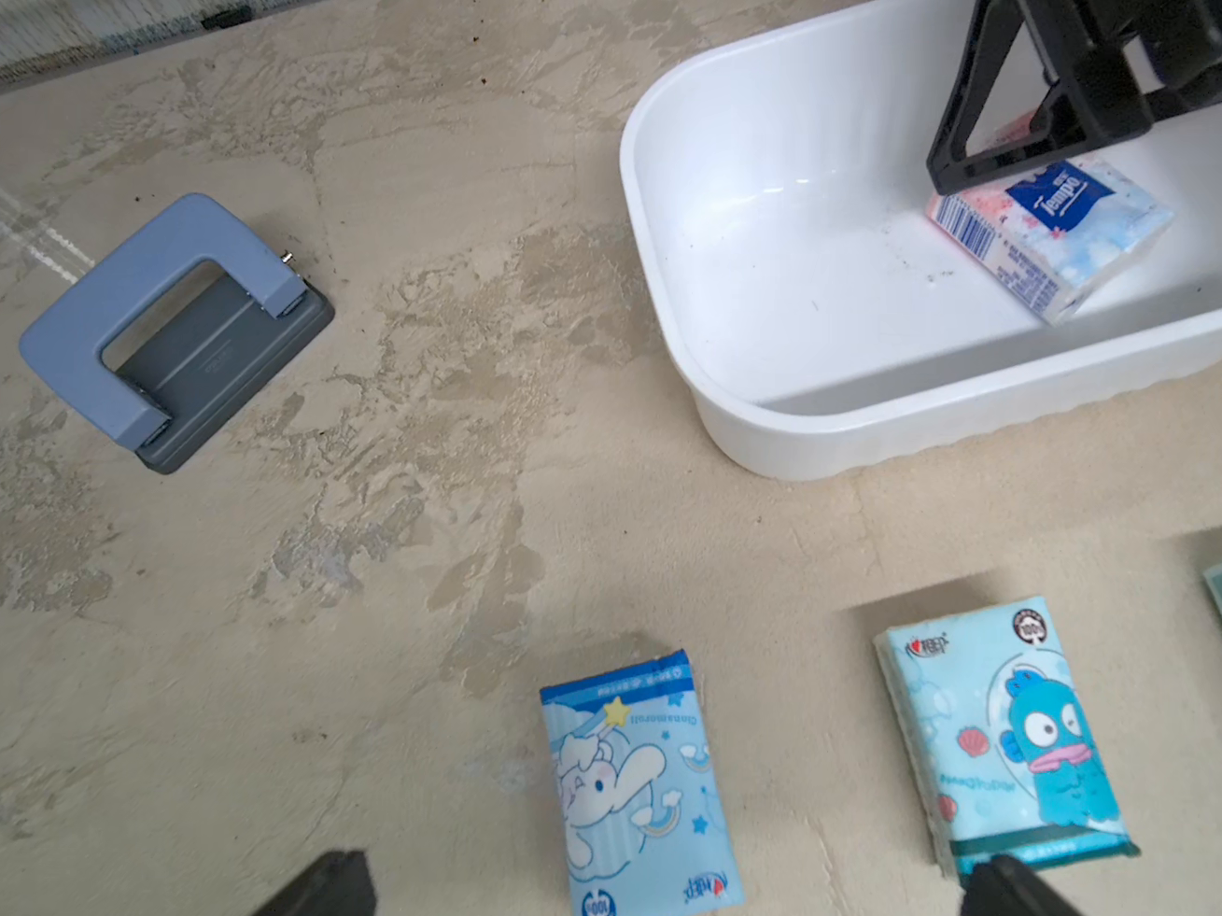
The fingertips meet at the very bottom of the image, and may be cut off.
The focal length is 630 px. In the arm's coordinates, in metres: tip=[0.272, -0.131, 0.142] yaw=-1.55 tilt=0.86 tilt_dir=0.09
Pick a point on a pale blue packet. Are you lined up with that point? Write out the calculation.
Pale blue packet: pixel (648, 842)
Where the gripper would land if lowered straight down: (699, 843)
Error right in the image: about -0.015 m
Error up in the image: about 0.000 m
Image right, in the arm's axes = (cos(yaw), sin(yaw)) = (cos(-1.55), sin(-1.55)) = (0.021, -1.000)
Image up, in the arm's axes = (-sin(yaw), cos(yaw)) = (1.000, 0.021)
Move = error right * image right + error up * image up = -0.015 * (0.021, -1.000) + 0.000 * (1.000, 0.021) = (0.000, 0.015) m
Target = tip + move = (0.272, -0.131) + (0.000, 0.015) = (0.272, -0.116) m
Distance to move = sqrt(0.000^2 + 0.015^2) = 0.015 m
Lined up (within 0.02 m)? 0.015 < 0.02, so yes
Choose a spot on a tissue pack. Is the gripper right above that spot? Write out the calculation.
Tissue pack: pixel (1015, 788)
Where the gripper would land if lowered straight down: (699, 843)
Error right in the image: about 0.092 m
Error up in the image: about 0.013 m
Image right, in the arm's axes = (cos(yaw), sin(yaw)) = (cos(-1.55), sin(-1.55)) = (0.021, -1.000)
Image up, in the arm's axes = (-sin(yaw), cos(yaw)) = (1.000, 0.021)
Move = error right * image right + error up * image up = 0.092 * (0.021, -1.000) + 0.013 * (1.000, 0.021) = (0.015, -0.092) m
Target = tip + move = (0.272, -0.131) + (0.015, -0.092) = (0.287, -0.223) m
Distance to move = sqrt(0.015^2 + (-0.092)^2) = 0.093 m
Lined up (within 0.02 m)? 0.093 >= 0.02, so no
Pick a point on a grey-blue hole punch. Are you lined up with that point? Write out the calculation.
Grey-blue hole punch: pixel (156, 402)
Where the gripper would land if lowered straight down: (699, 843)
Error right in the image: about -0.236 m
Error up in the image: about 0.163 m
Image right, in the arm's axes = (cos(yaw), sin(yaw)) = (cos(-1.55), sin(-1.55)) = (0.021, -1.000)
Image up, in the arm's axes = (-sin(yaw), cos(yaw)) = (1.000, 0.021)
Move = error right * image right + error up * image up = -0.236 * (0.021, -1.000) + 0.163 * (1.000, 0.021) = (0.158, 0.239) m
Target = tip + move = (0.272, -0.131) + (0.158, 0.239) = (0.430, 0.108) m
Distance to move = sqrt(0.158^2 + 0.239^2) = 0.287 m
Lined up (within 0.02 m)? 0.287 >= 0.02, so no
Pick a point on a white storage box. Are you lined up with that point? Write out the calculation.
White storage box: pixel (853, 348)
Where the gripper would land if lowered straight down: (699, 843)
Error right in the image: about 0.068 m
Error up in the image: about 0.174 m
Image right, in the arm's axes = (cos(yaw), sin(yaw)) = (cos(-1.55), sin(-1.55)) = (0.021, -1.000)
Image up, in the arm's axes = (-sin(yaw), cos(yaw)) = (1.000, 0.021)
Move = error right * image right + error up * image up = 0.068 * (0.021, -1.000) + 0.174 * (1.000, 0.021) = (0.175, -0.064) m
Target = tip + move = (0.272, -0.131) + (0.175, -0.064) = (0.447, -0.195) m
Distance to move = sqrt(0.175^2 + (-0.064)^2) = 0.186 m
Lined up (within 0.02 m)? 0.186 >= 0.02, so no
